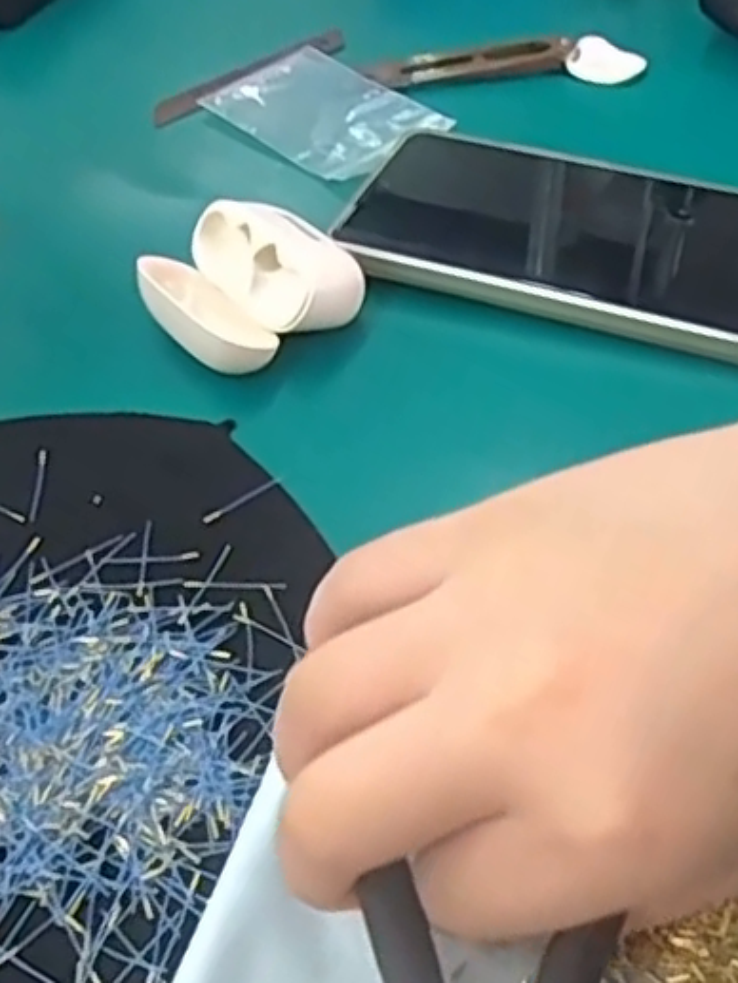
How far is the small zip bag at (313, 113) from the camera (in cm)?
43.6
